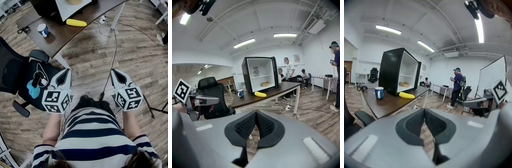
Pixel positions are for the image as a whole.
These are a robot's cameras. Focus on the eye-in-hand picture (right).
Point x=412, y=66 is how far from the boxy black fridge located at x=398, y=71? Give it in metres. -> 0.41 m
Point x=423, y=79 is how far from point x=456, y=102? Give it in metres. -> 3.20 m
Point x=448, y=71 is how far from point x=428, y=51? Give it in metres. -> 2.27 m
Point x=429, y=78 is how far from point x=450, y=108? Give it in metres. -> 3.29 m
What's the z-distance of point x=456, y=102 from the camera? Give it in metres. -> 2.69 m
